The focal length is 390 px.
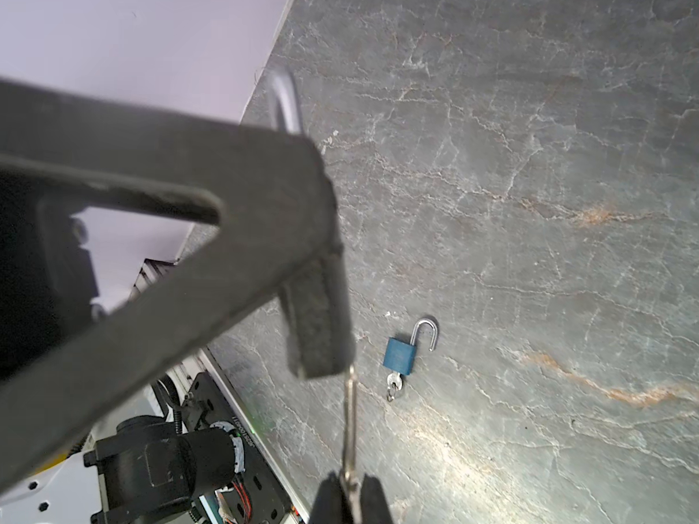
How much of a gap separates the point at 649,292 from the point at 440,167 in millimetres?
176

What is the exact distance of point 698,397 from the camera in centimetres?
22.8

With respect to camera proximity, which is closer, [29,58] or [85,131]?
[85,131]

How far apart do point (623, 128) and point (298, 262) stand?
0.988 ft

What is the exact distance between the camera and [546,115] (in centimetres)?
30.0

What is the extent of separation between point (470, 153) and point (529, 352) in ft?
0.52

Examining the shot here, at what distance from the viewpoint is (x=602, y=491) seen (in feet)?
0.81

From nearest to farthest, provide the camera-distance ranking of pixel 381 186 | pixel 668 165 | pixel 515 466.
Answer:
pixel 668 165, pixel 515 466, pixel 381 186

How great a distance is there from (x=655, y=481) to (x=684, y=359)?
7.1 centimetres

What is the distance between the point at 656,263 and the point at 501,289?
9.5 centimetres

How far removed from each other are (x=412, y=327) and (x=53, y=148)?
311mm

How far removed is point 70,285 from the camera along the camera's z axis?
90 mm

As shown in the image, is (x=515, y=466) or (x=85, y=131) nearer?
(x=85, y=131)

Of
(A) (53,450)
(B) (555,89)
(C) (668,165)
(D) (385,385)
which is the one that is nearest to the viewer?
(A) (53,450)

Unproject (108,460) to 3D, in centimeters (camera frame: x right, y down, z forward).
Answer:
(-20.9, 16.1, 32.8)

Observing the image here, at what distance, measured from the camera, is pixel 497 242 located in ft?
1.01

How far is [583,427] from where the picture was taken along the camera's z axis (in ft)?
0.84

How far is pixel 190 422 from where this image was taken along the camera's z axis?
1.551 ft

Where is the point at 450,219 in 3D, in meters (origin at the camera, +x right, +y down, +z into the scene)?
(0.086, -0.033, 0.332)

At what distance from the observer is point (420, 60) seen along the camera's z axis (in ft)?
1.22

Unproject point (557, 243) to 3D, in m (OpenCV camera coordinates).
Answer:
(0.150, -0.012, 0.283)

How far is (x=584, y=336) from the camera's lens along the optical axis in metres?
0.27

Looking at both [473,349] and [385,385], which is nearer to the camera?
[473,349]
